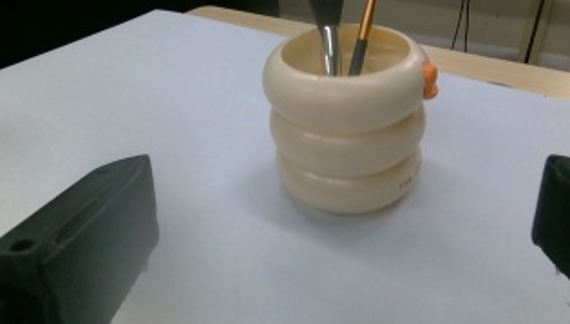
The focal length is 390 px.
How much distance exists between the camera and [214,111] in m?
0.38

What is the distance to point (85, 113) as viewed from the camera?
1.325 ft

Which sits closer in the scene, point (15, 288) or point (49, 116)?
point (15, 288)

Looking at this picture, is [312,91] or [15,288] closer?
[15,288]

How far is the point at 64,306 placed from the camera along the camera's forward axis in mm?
59

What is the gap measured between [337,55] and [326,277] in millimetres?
139

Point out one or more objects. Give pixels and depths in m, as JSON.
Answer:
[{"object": "thin orange-handled brush", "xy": [368, 20], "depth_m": 0.250}, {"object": "grey-bristled makeup brush", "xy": [326, 13], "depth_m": 0.248}, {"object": "cream ribbed holder", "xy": [344, 120], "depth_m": 0.207}]

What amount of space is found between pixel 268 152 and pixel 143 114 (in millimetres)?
148

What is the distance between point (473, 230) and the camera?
0.24 meters

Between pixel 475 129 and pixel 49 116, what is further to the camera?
pixel 49 116

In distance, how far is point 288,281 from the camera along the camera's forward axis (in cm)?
22.6

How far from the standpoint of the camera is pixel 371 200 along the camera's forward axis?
0.24 m

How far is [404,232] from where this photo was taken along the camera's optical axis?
0.24m

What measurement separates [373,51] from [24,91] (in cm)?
40.8

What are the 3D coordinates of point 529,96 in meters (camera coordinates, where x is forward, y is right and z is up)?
(0.341, 0.223, 0.059)

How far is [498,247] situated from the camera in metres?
0.23

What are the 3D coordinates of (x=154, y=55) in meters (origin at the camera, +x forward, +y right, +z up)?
(0.508, -0.167, 0.138)
